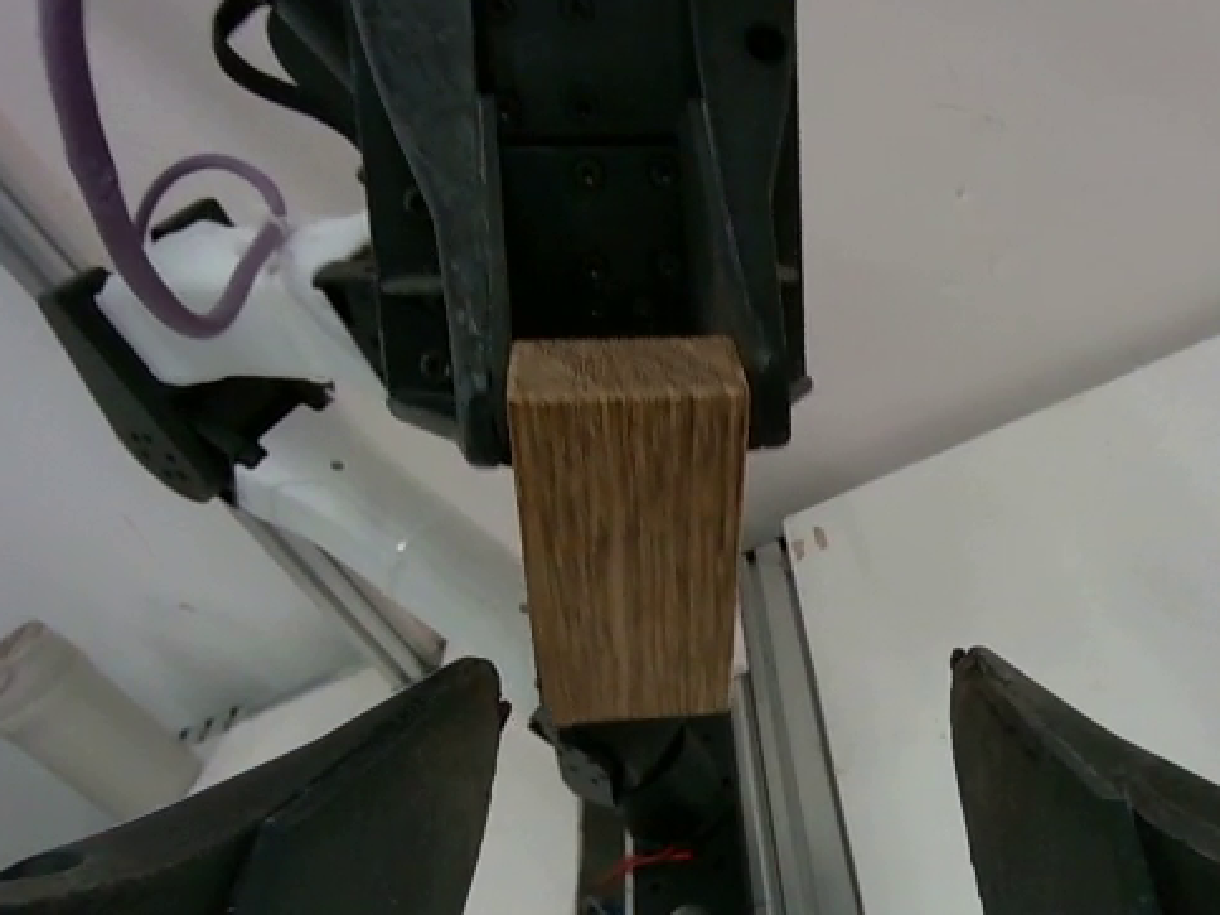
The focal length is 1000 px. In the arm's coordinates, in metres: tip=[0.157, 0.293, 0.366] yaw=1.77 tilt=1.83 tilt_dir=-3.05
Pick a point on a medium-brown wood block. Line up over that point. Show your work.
Medium-brown wood block: pixel (628, 429)
Where the gripper would land: (724, 672)
Offset right in the picture ≈ 0.005 m, after correcting for the viewing angle (in raw pixels, the point is left of the landing spot)
Offset up in the picture ≈ 0.000 m
Picture right, in the arm's axes = (cos(yaw), sin(yaw)) = (cos(1.77), sin(1.77)) = (-0.198, 0.980)
Picture up, in the arm's axes = (-sin(yaw), cos(yaw)) = (-0.980, -0.198)
Move = offset right · picture right + offset up · picture up = 0.005 · (-0.198, 0.980) + 0.000 · (-0.980, -0.198) = (-0.001, 0.005) m
New position = tip + move = (0.157, 0.293) + (-0.001, 0.005) = (0.156, 0.298) m
Length of the move = √((-0.001)² + 0.005²) = 0.005 m
Lined up before the move (within 0.02 m)? 0.005 < 0.02, so yes
